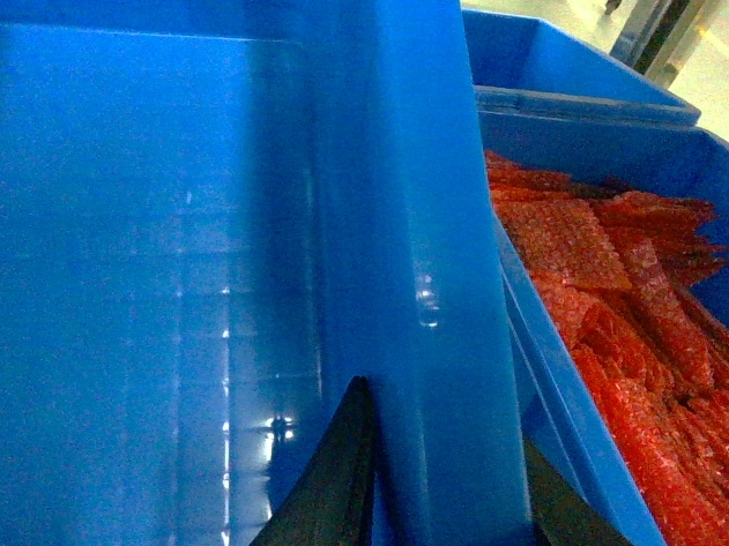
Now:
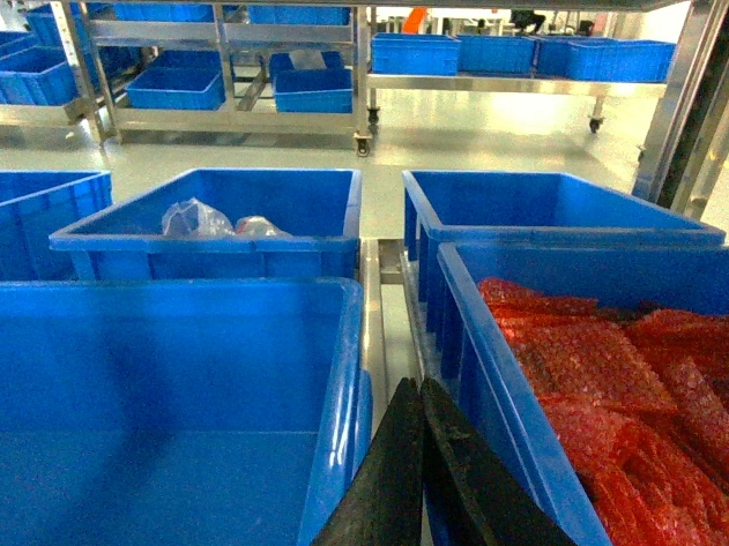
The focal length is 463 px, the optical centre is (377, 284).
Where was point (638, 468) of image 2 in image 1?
[595, 342]
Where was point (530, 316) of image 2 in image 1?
[507, 189]
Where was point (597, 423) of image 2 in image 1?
[567, 302]
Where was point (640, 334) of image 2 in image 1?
[607, 213]
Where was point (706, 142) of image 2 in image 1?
[701, 0]
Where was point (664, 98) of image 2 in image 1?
out of view
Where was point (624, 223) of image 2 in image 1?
[598, 88]
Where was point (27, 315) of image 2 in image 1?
out of view
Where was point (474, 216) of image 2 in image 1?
hidden
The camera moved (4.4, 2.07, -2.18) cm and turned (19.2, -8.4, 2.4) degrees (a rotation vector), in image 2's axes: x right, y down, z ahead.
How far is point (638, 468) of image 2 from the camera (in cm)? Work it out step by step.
Match in image 1: (595, 342)
Lens distortion: small
Corrected for the turn = (595, 342) rotated by (-19.2, 8.4, -2.4) degrees = (722, 514)
Disparity in x = 722 - 638 = 84 px
Pixels from centre = 722 - 377 = 345 px
Depth = (focal length × move right - pixels from centre × move ahead) / disparity = (463 × 4.4 - 345 × (-2.18)) / 84 = (2037.2 - (-752.1)) / 84 = 2789.3 / 84 = 33.2 cm
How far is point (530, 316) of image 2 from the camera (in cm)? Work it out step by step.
Match in image 1: (507, 189)
Lens distortion: small
Corrected for the turn = (507, 189) rotated by (-19.2, 8.4, -2.4) degrees = (581, 338)
Disparity in x = 581 - 530 = 51 px
Pixels from centre = 581 - 377 = 204 px
Depth = (focal length × move right - pixels from centre × move ahead) / disparity = (463 × 4.4 - 204 × (-2.18)) / 51 = (2037.2 - (-444.72)) / 51 = 2481.92 / 51 = 48.7 cm
